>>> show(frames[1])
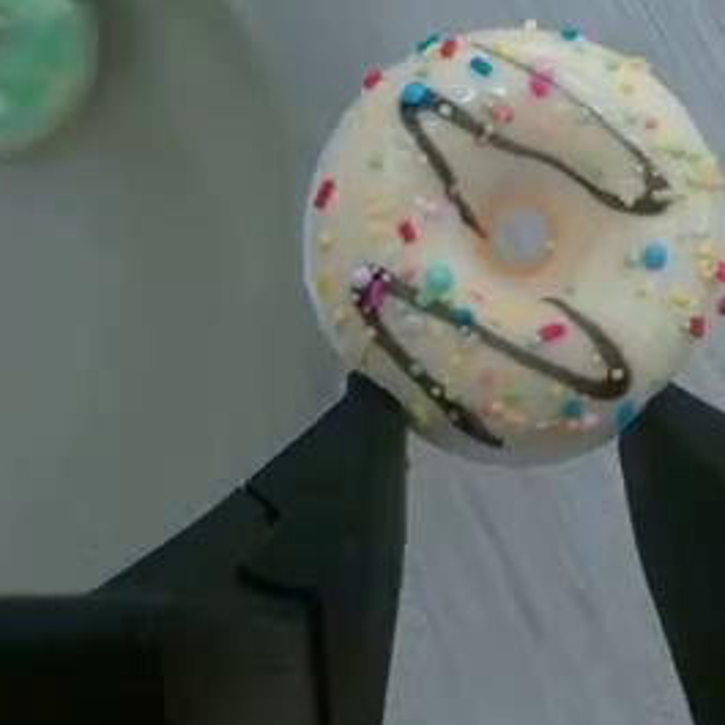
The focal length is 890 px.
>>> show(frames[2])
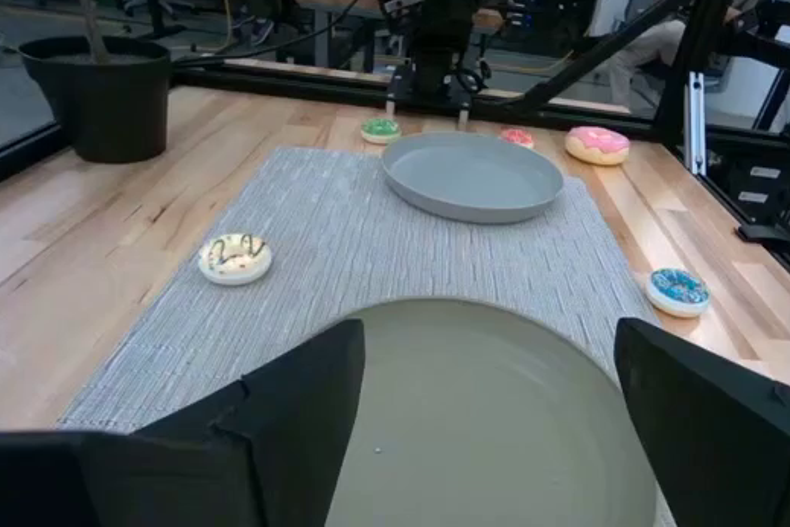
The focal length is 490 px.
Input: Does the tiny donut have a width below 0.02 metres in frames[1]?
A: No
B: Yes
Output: A
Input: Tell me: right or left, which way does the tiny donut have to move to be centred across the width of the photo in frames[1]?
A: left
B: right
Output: A
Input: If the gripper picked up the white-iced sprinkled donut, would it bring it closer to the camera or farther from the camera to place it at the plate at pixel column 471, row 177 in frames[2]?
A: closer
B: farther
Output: B
